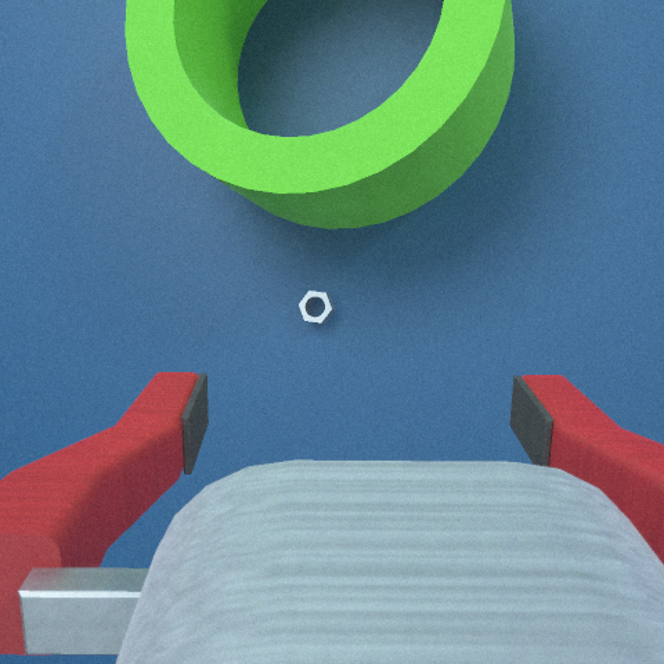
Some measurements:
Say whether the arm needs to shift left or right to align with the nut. left
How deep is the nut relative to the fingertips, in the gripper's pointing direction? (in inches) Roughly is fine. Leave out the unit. 3
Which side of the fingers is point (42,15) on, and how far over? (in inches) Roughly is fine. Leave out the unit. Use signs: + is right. -4
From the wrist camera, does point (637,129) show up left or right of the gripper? right
